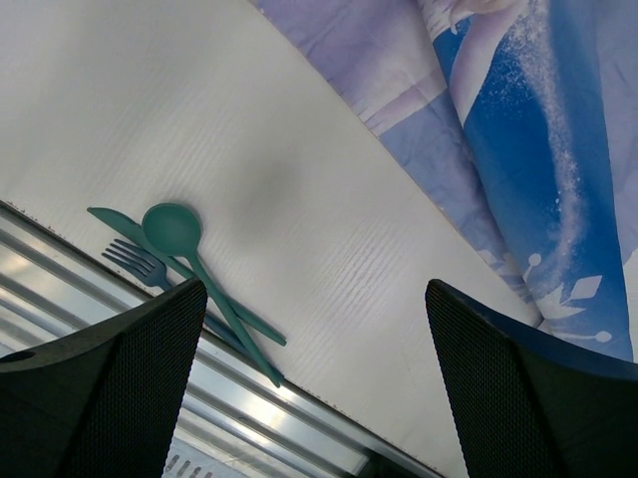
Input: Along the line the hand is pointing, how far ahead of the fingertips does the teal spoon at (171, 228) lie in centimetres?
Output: 11.3 cm
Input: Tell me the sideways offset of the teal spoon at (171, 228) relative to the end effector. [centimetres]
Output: 11.0 cm left
